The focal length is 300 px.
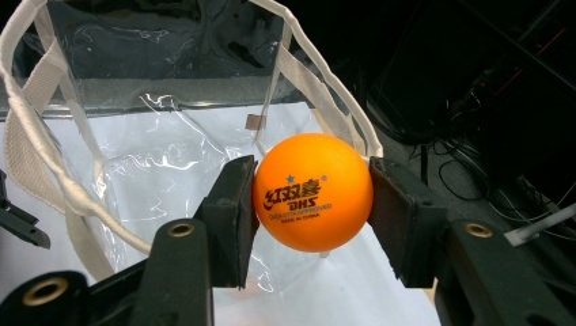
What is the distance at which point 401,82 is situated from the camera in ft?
4.801

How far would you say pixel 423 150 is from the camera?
5.342 feet

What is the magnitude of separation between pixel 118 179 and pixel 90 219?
0.815 ft

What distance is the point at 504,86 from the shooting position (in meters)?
1.598

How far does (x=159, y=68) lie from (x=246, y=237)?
0.314 metres

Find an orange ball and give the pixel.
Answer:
(313, 192)

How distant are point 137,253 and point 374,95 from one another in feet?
4.831

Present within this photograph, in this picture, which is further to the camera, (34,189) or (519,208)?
(519,208)

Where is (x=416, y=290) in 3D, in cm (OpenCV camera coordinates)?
(16.7, 16.5, 37.9)

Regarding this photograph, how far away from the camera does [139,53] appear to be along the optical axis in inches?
12.12

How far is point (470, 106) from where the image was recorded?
170.3cm

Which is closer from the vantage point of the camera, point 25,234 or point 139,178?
point 25,234

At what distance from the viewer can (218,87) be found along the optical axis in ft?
1.282

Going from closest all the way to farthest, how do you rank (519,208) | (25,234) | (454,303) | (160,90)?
(454,303), (25,234), (160,90), (519,208)

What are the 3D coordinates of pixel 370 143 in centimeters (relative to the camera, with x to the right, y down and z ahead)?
(6.1, -1.4, 21.9)

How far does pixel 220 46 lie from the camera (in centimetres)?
34.2

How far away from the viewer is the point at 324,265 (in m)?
0.366

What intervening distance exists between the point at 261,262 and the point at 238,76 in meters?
0.233
